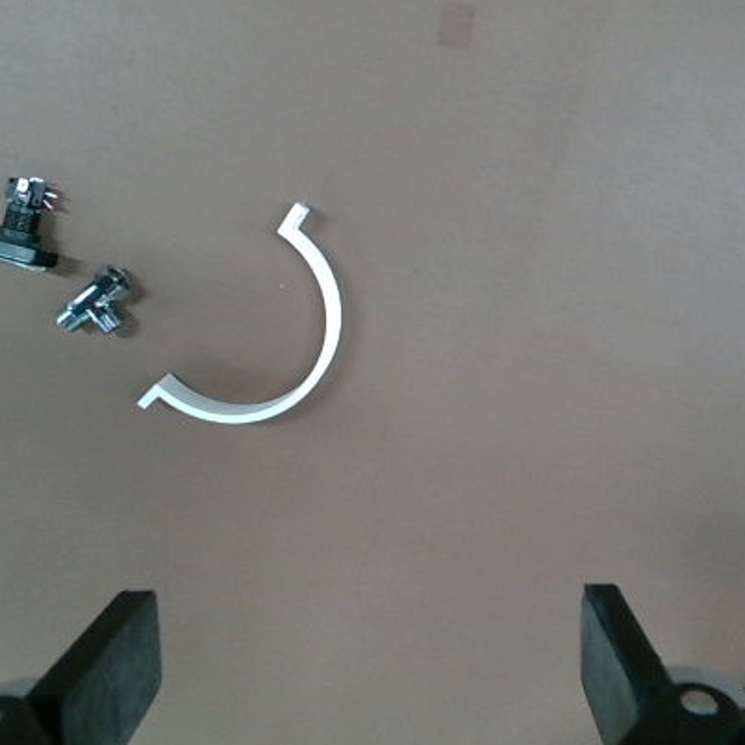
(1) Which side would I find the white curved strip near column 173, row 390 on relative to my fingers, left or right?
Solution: Left.
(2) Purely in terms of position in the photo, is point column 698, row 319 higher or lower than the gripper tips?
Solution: Higher.
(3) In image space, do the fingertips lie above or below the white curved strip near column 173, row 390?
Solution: Below.
